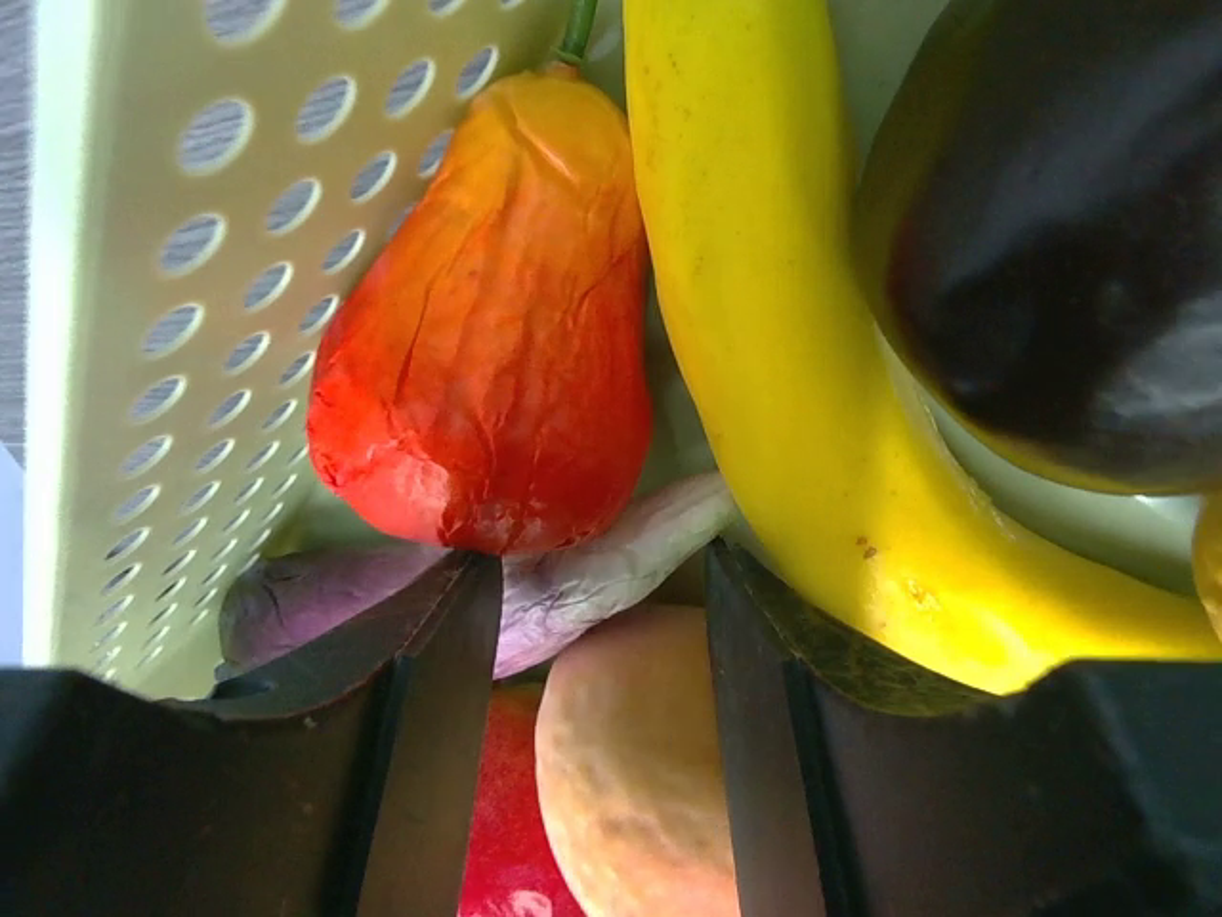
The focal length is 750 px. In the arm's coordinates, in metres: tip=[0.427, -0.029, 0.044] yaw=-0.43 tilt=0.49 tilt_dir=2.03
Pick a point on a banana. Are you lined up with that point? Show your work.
Banana: at (854, 497)
Spot straight below the gripper: (600, 547)
Gap right in the picture ≈ 0.044 m
Gap up in the picture ≈ 0.036 m
Picture right, in the arm's axes = (cos(yaw), sin(yaw)) = (cos(-0.43), sin(-0.43)) = (0.909, -0.417)
Picture up, in the arm's axes = (-sin(yaw), cos(yaw)) = (0.417, 0.909)
Move = gap right × picture right + gap up × picture up = 0.044 × (0.909, -0.417) + 0.036 × (0.417, 0.909) = (0.055, 0.014) m
Target = tip + move = (0.427, -0.029) + (0.055, 0.014) = (0.482, -0.015) m
Length of the move = √(0.055² + 0.014²) = 0.057 m
Lined up (within 0.02 m)? 0.057 ≥ 0.02, so no
